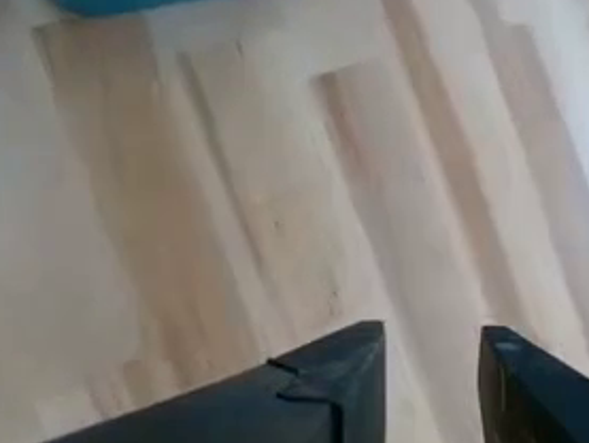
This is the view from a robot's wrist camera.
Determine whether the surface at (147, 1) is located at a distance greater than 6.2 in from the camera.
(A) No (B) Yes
B
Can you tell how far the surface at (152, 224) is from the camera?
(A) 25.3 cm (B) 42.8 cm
A
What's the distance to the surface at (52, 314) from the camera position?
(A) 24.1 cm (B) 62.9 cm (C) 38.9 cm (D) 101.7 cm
A
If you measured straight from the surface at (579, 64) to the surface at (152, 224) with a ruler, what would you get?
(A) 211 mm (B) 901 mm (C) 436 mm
A
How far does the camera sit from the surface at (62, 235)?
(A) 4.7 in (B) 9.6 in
B
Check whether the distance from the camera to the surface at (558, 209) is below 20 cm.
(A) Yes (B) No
B
